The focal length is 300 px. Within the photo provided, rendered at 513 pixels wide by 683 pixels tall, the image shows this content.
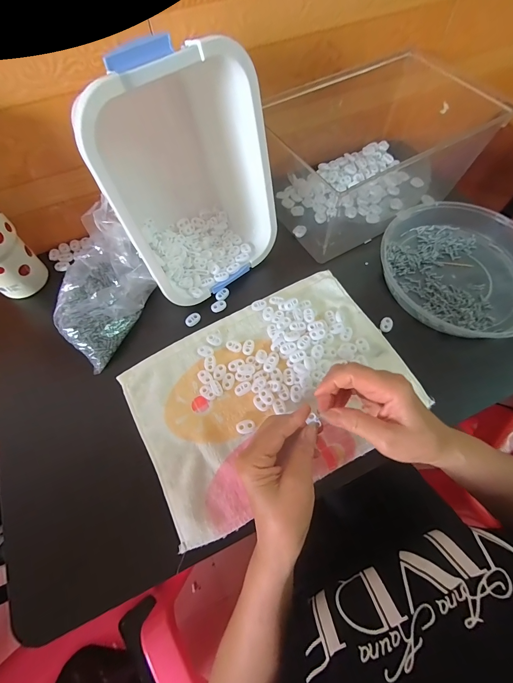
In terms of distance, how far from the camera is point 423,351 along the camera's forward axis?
1.443 feet

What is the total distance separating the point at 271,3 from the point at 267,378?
1.494 ft

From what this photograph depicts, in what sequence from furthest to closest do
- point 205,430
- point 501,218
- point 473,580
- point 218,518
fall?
point 501,218 > point 205,430 > point 218,518 > point 473,580

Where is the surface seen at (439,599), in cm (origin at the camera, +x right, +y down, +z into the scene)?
(13.7, 19.3, 22.6)

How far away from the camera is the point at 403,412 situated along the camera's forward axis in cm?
26.0

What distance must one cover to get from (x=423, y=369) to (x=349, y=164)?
0.388m

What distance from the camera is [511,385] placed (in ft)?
1.303

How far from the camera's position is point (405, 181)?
54.1 cm

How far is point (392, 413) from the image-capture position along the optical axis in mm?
267

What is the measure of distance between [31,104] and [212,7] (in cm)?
23.5

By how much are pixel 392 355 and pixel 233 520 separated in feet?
0.912

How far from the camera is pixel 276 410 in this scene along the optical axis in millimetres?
368

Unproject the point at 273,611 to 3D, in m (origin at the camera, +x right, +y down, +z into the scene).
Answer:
(0.015, 0.236, 0.263)

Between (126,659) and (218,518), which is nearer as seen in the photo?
(218,518)

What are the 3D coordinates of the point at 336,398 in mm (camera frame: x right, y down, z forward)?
(80, 58, 304)

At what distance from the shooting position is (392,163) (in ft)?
1.845

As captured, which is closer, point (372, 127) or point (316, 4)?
point (316, 4)

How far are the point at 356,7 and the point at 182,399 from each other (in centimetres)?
56.9

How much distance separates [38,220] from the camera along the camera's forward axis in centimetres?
53.6

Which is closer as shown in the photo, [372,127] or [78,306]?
[78,306]

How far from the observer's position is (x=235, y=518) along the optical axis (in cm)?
32.6

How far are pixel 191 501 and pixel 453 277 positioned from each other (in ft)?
1.562

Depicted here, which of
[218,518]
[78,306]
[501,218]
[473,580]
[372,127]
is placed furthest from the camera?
[372,127]
